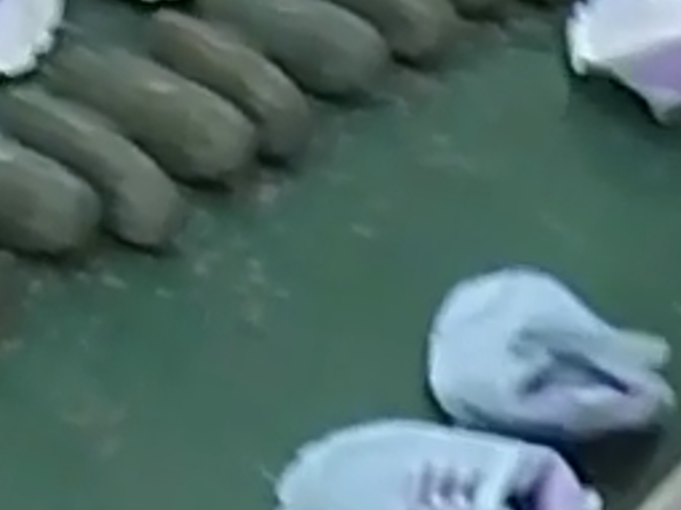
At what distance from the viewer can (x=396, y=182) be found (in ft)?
3.510

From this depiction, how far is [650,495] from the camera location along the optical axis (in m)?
0.880

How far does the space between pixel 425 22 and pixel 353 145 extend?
4.57 inches

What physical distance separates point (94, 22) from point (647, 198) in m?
0.416

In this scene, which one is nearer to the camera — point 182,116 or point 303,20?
point 182,116

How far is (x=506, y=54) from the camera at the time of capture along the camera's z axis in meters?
1.201

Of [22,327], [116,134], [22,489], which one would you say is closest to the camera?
[22,489]

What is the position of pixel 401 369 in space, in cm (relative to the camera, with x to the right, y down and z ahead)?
(3.6, 6.9, 93.9)

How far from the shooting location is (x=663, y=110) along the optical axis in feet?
3.773

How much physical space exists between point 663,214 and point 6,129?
451 mm

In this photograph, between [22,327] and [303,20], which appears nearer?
[22,327]

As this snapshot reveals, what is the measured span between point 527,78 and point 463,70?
1.93 inches

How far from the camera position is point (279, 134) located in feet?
3.354

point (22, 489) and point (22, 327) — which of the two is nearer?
point (22, 489)

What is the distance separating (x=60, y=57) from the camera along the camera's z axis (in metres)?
1.057

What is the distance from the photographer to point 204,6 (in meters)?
1.154

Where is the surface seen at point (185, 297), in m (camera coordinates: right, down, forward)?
(-0.096, 0.026, 0.962)

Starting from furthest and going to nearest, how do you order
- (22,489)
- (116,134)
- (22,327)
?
(116,134) > (22,327) > (22,489)

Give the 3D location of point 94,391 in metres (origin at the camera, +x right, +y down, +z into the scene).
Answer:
(-0.141, 0.078, 0.885)

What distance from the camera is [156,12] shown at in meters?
1.144

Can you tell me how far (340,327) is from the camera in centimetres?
96.2

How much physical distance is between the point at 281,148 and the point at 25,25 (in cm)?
22.2

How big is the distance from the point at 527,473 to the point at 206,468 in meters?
0.174
